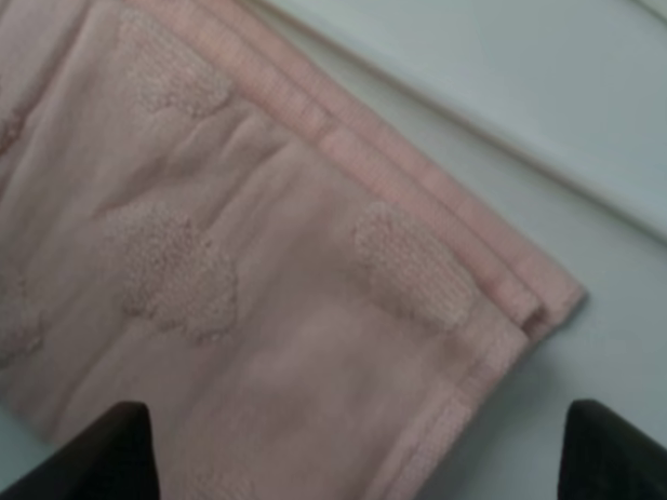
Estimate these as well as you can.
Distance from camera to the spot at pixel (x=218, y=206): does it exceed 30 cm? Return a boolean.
False

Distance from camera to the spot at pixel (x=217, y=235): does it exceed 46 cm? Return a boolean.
False

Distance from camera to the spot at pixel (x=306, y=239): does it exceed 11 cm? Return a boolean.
True

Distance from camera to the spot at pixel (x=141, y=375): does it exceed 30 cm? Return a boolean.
False

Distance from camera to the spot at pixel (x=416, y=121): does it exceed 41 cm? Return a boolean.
False

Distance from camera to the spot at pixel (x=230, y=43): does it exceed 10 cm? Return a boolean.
True

